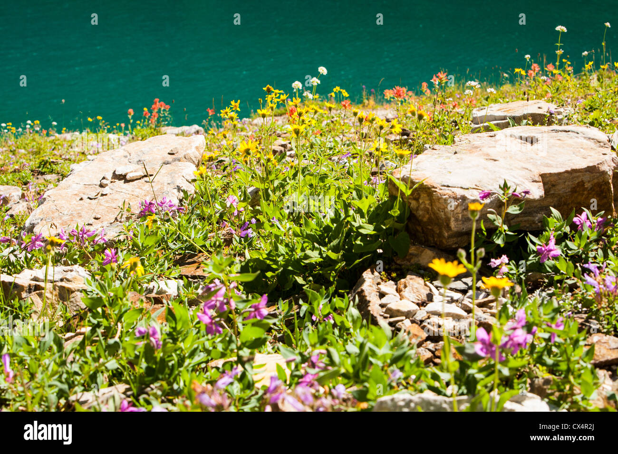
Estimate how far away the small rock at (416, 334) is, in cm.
199.4
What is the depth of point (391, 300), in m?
2.213
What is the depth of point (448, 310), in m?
2.121
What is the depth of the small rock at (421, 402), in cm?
140.9
